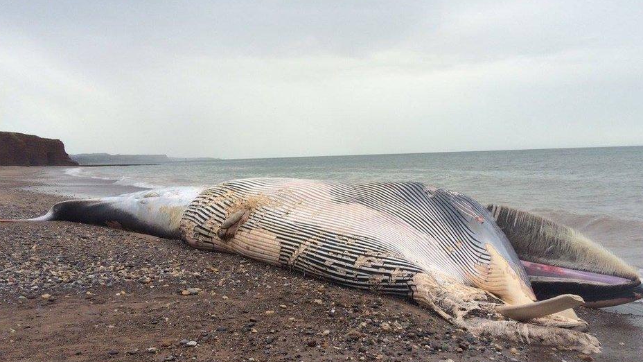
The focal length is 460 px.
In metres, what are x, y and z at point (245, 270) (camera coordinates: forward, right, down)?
(5.14, -0.84, 0.99)

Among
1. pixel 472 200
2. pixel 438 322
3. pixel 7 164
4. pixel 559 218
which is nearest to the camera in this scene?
pixel 438 322

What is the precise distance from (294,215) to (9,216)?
7.04 metres

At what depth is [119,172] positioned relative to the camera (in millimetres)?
47478

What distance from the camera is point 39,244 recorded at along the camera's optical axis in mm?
5974

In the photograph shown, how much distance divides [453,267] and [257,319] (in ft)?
6.74

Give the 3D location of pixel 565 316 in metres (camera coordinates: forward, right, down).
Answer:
(3.95, 2.10, 1.17)

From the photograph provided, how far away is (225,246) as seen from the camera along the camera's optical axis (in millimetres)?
5753

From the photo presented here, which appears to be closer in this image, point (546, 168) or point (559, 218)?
point (559, 218)

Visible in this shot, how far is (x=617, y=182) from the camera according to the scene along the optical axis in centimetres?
2198

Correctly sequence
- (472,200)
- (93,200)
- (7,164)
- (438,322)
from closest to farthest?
(438,322), (472,200), (93,200), (7,164)

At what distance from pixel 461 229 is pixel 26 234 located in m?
5.94

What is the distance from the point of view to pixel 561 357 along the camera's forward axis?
3464 millimetres

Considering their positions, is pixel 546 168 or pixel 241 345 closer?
pixel 241 345

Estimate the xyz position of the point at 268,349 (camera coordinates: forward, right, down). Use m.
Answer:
(3.26, -0.37, 1.19)

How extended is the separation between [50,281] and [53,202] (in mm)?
10026

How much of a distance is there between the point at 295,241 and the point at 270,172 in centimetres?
4963

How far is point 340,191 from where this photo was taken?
18.5 feet

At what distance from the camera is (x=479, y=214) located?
5.42m

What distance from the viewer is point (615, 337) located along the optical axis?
4.22m

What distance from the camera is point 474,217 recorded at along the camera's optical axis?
207 inches

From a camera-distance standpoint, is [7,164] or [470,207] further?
[7,164]

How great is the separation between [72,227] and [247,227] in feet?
11.0
